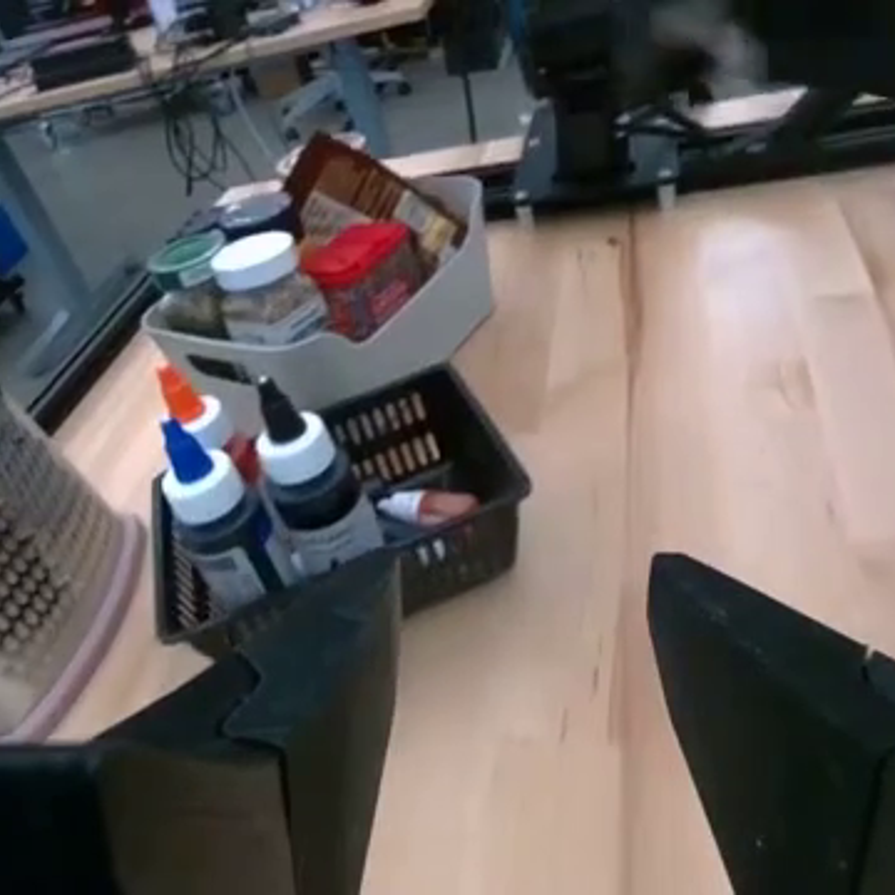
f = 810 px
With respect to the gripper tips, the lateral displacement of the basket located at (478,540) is 2 millimeters left.
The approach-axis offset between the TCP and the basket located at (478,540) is 204 millimeters.
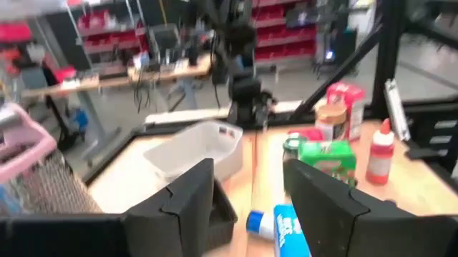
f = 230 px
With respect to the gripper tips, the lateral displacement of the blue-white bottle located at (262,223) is 37 millimeters right.
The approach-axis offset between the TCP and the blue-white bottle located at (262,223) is 177 millimeters.
